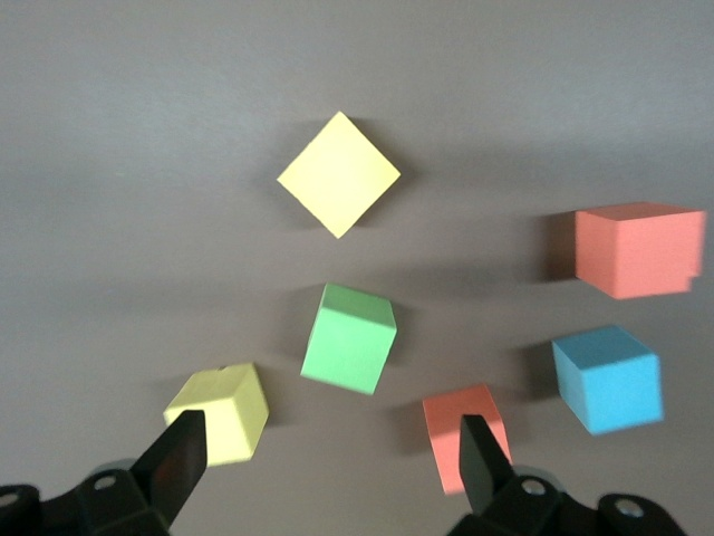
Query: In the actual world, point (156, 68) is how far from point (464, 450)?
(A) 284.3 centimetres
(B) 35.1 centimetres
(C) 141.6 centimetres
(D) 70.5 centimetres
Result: B
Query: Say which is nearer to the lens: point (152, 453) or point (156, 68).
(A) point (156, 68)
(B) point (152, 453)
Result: B
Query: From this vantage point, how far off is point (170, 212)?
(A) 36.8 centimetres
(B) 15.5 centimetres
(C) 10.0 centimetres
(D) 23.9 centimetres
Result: A
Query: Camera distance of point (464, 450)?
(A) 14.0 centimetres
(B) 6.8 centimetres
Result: A
